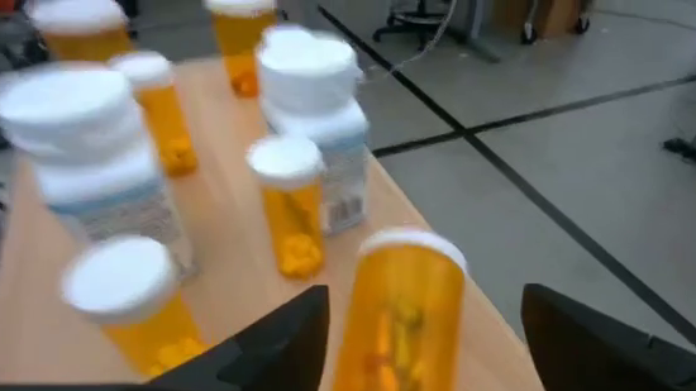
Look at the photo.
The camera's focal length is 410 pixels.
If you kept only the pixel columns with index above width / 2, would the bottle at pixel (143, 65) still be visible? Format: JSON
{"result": "no"}
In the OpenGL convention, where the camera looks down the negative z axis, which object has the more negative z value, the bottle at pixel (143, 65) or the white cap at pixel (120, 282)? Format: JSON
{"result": "the bottle"}
